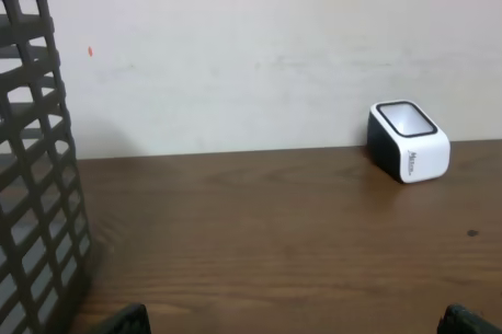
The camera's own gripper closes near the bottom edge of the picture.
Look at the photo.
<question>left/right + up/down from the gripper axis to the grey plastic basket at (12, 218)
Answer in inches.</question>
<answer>Left: 6.4 inches / down: 1.2 inches.</answer>
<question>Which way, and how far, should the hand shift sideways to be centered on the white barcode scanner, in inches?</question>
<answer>Right: 6.3 inches.</answer>
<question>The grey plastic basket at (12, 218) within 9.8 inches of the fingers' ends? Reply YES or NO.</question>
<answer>YES.</answer>
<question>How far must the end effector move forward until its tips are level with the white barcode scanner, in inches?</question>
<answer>Roughly 16.0 inches.</answer>
